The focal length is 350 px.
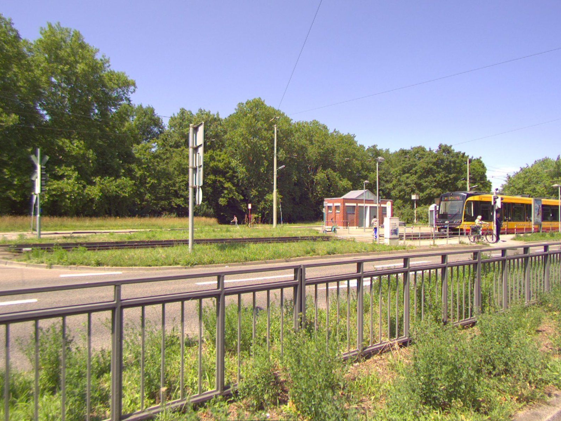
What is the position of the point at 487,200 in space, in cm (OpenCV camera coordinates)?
(1347, -62, 2328)

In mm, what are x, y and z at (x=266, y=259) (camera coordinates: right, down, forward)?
(-517, 1683, 12394)

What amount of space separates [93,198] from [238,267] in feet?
109

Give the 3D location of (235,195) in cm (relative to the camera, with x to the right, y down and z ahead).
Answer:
(-723, -235, 5499)

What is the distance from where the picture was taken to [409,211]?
180 ft

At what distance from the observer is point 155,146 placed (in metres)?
61.3

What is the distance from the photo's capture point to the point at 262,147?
195ft

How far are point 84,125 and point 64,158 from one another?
5.57 metres

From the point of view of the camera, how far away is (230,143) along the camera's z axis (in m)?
66.3

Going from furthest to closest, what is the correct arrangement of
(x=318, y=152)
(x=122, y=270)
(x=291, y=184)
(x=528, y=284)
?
(x=318, y=152) → (x=291, y=184) → (x=122, y=270) → (x=528, y=284)

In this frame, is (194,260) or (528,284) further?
(194,260)

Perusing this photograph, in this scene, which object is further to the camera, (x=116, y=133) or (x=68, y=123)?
(x=116, y=133)

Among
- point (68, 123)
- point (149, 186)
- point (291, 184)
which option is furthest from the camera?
point (291, 184)

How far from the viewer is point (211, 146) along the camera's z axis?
6312 centimetres

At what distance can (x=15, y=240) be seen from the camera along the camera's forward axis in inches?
603

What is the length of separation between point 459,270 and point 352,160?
76774 mm

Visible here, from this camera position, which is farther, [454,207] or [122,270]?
[454,207]

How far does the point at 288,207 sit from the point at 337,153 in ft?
60.7

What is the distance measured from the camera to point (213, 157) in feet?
187

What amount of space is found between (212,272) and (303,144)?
66.0 meters

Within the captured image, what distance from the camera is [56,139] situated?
3574 cm

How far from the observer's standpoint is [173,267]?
989 cm

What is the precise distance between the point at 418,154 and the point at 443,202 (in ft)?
156
